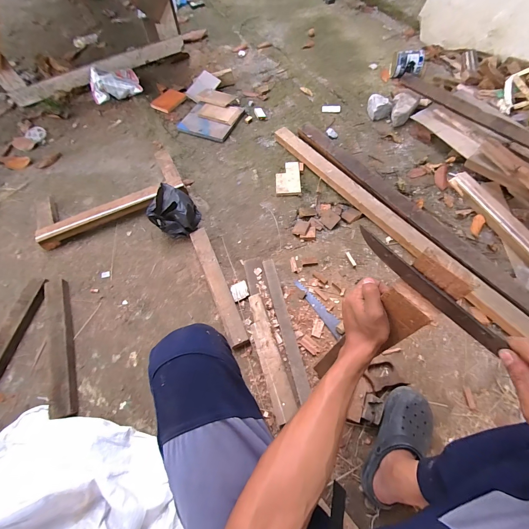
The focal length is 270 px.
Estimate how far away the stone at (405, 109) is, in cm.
126.2
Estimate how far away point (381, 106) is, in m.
1.25
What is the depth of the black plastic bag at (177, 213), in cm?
102.4
